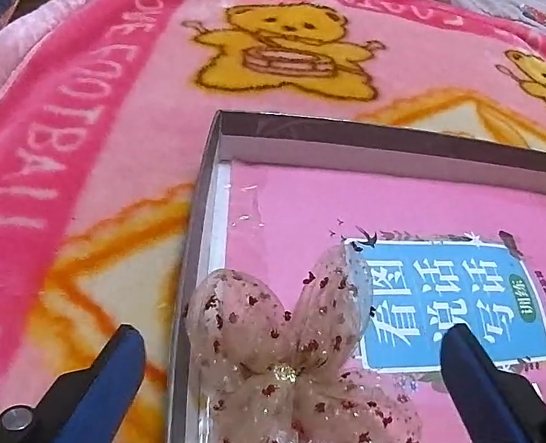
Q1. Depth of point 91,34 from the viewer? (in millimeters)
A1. Roughly 374 mm.

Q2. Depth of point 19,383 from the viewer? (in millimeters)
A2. Roughly 168 mm.

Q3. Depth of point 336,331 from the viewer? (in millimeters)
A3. Roughly 175 mm.

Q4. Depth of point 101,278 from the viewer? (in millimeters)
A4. Roughly 213 mm.

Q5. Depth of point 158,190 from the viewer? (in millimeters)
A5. Roughly 259 mm.

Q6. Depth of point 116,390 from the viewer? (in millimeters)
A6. Roughly 92 mm.

